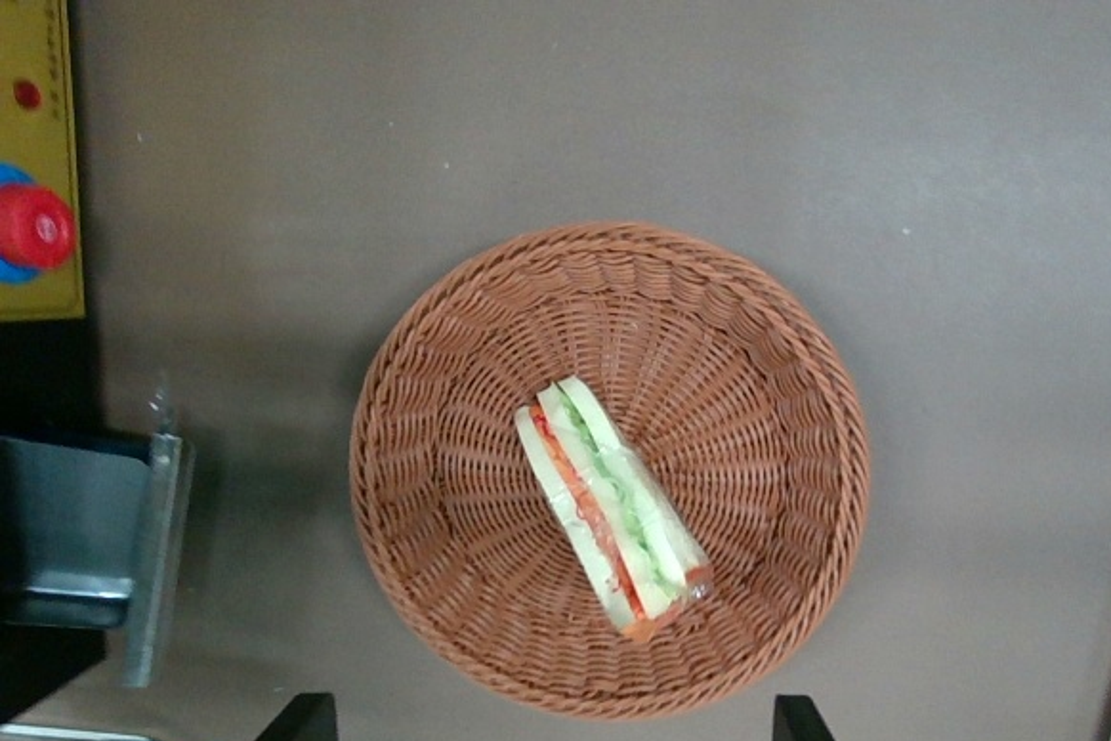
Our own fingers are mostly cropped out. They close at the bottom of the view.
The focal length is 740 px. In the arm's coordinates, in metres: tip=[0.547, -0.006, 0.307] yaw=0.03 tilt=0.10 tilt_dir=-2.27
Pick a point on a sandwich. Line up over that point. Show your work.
Sandwich: at (611, 507)
Spot straight below the gripper: (620, 458)
Gap right in the image ~ -0.005 m
Gap up in the image ~ -0.022 m
Image right, in the arm's axes = (cos(yaw), sin(yaw)) = (cos(0.03), sin(0.03)) = (1.000, 0.030)
Image up, in the arm's axes = (-sin(yaw), cos(yaw)) = (-0.030, 1.000)
Move = gap right * image right + gap up * image up = -0.005 * (1.000, 0.030) + (-0.022) * (-0.030, 1.000) = (-0.004, -0.022) m
Target = tip + move = (0.547, -0.006) + (-0.004, -0.022) = (0.543, -0.028) m
Distance to move = sqrt((-0.004)**2 + (-0.022)**2) = 0.022 m
Lined up before the move (within 0.02 m)? 0.022 >= 0.02, so no
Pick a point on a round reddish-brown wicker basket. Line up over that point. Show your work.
Round reddish-brown wicker basket: at (430, 361)
Spot straight below the gripper: (620, 458)
Gap right in the image ~ -0.110 m
Gap up in the image ~ 0.048 m
Image right, in the arm's axes = (cos(yaw), sin(yaw)) = (cos(0.03), sin(0.03)) = (1.000, 0.030)
Image up, in the arm's axes = (-sin(yaw), cos(yaw)) = (-0.030, 1.000)
Move = gap right * image right + gap up * image up = -0.110 * (1.000, 0.030) + 0.048 * (-0.030, 1.000) = (-0.111, 0.045) m
Target = tip + move = (0.547, -0.006) + (-0.111, 0.045) = (0.436, 0.039) m
Distance to move = sqrt((-0.111)**2 + 0.045**2) = 0.120 m
Lined up before the move (within 0.02 m)? 0.120 >= 0.02, so no
